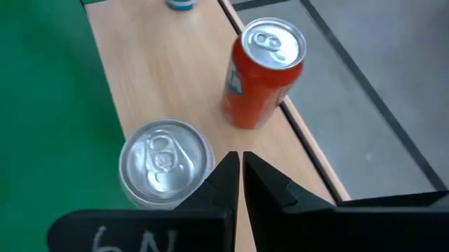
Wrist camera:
**Question:** To carry something from the silver can near (165, 164) over to the red can near (261, 78), which direction in the camera image does the arm travel, left or right?
**Answer:** right

**Question:** Which one, the red can near (261, 78) or the silver can near (165, 164), is not the rightmost of the two?
**Answer:** the silver can

